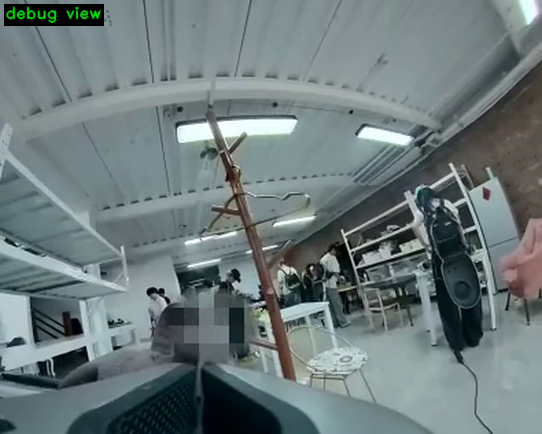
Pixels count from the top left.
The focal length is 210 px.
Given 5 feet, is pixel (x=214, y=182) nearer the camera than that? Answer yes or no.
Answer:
no
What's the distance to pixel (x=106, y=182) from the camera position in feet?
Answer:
about 7.3 feet
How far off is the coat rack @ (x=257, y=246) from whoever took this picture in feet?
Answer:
about 1.9 feet
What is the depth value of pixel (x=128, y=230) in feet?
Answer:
about 11.2 feet
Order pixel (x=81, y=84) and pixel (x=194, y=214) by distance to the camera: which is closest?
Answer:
pixel (x=81, y=84)
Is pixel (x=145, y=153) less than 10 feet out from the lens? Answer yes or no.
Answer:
yes
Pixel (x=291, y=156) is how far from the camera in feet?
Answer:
about 11.3 feet
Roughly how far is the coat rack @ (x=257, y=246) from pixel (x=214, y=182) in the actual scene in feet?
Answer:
about 9.8 feet
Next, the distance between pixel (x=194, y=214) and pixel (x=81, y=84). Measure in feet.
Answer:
about 9.9 feet
